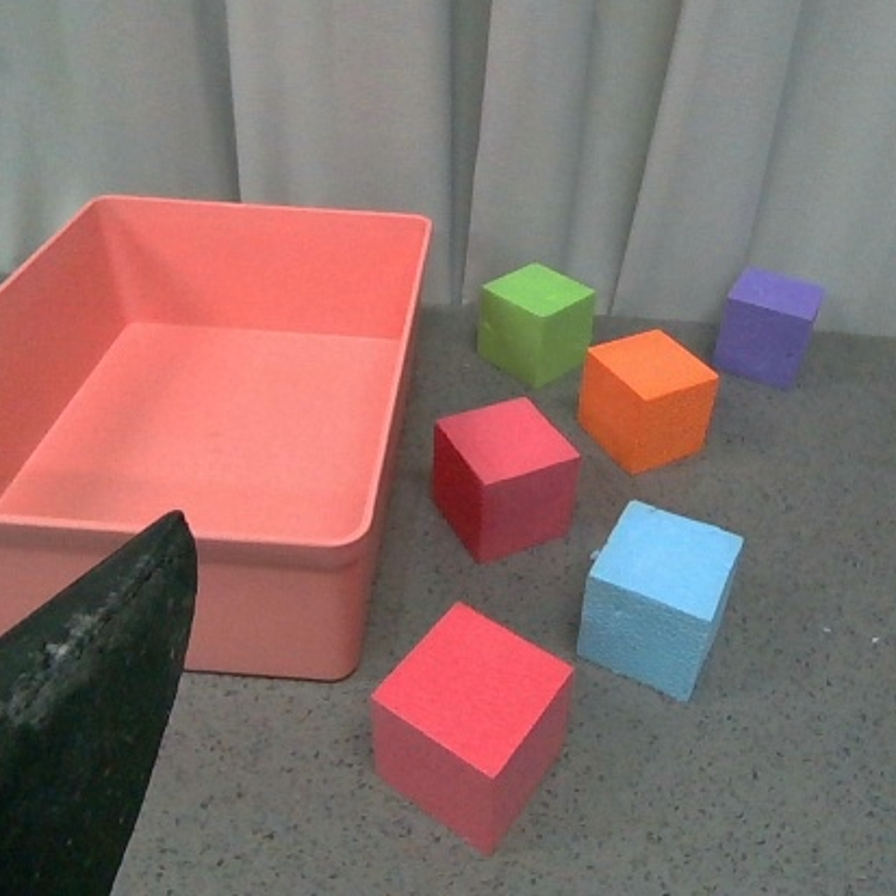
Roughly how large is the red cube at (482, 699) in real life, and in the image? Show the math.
Real size ≈ 8.0 cm
Edges: (413, 802), (523, 641)
Size in pixels = sqrt((523 - 413)^2 + (802 - 641)^2) = 195 px
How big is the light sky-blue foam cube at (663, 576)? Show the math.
Real size ≈ 8.1 cm
Edges: (624, 673), (687, 518)
Size in pixels = sqrt((687 - 624)^2 + (673 - 518)^2) = 167 px
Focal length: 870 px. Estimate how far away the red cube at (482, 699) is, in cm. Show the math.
Depth = focal length * real size / size in pixels = 870 * 8.0 / 195 = 35.7 cm
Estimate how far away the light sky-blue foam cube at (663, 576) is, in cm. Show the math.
Depth = focal length * real size / size in pixels = 870 * 8.1 / 167 = 42.2 cm
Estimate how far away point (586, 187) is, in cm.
67.4
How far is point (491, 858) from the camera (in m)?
0.34
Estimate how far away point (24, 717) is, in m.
0.07
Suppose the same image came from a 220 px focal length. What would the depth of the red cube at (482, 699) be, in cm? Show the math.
Depth = focal length * real size / size in pixels = 220 * 8.0 / 195 = 9.0 cm
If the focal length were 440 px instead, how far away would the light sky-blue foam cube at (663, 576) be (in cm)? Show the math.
Depth = focal length * real size / size in pixels = 440 * 8.1 / 167 = 21.3 cm
